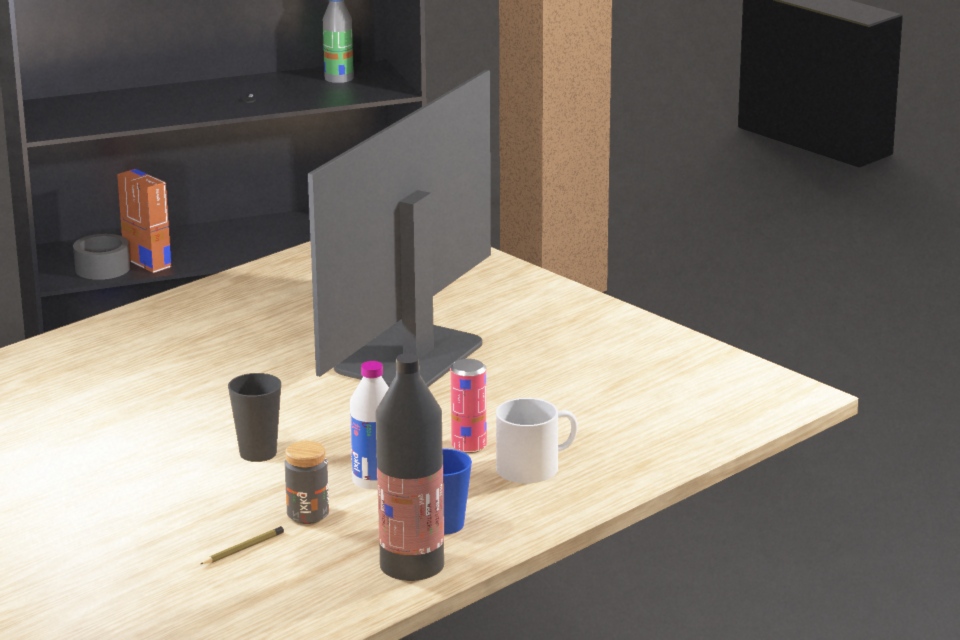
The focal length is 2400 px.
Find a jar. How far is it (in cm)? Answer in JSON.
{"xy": [306, 482], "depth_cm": 333.3}
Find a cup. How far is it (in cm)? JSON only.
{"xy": [256, 414], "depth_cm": 349.4}
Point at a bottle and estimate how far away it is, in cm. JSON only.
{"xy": [410, 476], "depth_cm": 315.9}
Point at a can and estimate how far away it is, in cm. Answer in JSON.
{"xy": [468, 405], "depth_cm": 352.0}
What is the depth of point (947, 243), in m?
5.913
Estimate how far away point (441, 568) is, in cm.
324.8
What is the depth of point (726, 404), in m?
3.697
